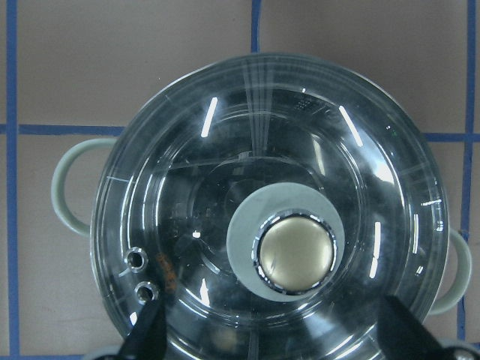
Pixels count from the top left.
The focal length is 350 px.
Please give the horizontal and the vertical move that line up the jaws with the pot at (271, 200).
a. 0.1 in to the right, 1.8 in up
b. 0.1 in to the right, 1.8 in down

a

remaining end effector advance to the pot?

1.0 in.

